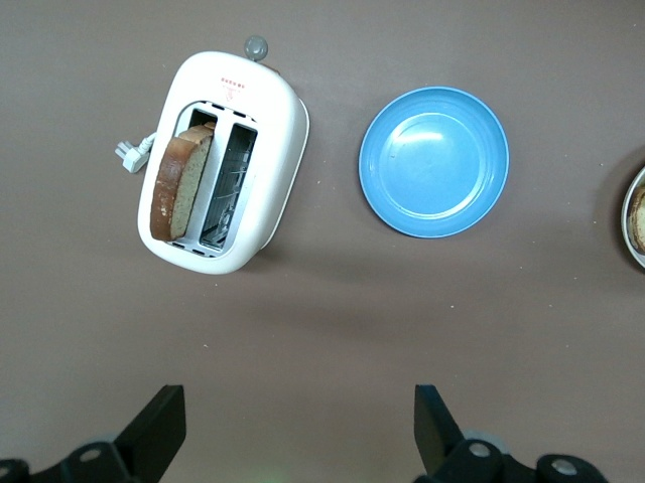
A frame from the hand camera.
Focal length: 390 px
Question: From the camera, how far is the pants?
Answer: not visible

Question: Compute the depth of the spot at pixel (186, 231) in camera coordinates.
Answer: 40.2 cm

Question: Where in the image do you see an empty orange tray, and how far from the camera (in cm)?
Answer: no empty orange tray in view

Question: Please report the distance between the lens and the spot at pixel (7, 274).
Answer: 58.5 cm

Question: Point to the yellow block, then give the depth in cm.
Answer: not found

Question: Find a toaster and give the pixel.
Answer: (272, 130)

